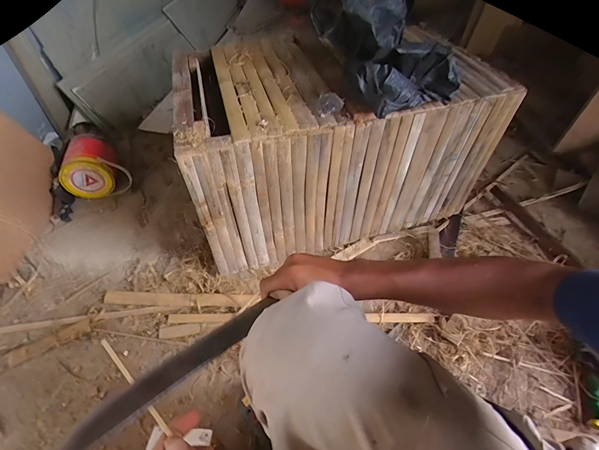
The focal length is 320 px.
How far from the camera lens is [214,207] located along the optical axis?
26.95 inches

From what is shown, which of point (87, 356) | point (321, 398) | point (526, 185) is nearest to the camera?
point (321, 398)

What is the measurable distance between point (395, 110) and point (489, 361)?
64.0cm

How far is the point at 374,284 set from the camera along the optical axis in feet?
1.29

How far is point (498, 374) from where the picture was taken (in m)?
0.76

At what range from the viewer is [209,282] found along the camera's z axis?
0.87 m

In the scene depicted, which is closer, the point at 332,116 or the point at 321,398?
the point at 321,398

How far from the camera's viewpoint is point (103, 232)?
0.98 metres

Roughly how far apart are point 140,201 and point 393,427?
41.34 inches

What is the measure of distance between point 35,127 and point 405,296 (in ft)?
4.63

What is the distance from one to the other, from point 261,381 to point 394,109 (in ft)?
1.78

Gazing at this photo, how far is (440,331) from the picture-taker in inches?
31.33

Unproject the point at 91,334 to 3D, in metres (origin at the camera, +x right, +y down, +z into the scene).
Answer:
(-0.523, 0.274, 0.794)

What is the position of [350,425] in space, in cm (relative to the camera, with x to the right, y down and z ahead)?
(3.7, 14.6, 23.0)

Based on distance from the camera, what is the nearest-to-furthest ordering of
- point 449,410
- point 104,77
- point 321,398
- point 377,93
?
point 321,398 < point 449,410 < point 377,93 < point 104,77

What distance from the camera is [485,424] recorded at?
0.29 metres

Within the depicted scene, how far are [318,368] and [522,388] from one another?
0.76 meters

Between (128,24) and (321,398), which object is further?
(128,24)

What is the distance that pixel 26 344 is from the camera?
2.524ft

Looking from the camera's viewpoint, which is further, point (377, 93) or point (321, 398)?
point (377, 93)

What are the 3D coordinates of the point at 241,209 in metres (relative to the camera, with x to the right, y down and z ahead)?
(-0.132, -0.036, 0.716)

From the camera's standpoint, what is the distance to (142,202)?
1.06 m

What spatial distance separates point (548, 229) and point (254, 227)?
3.131 feet
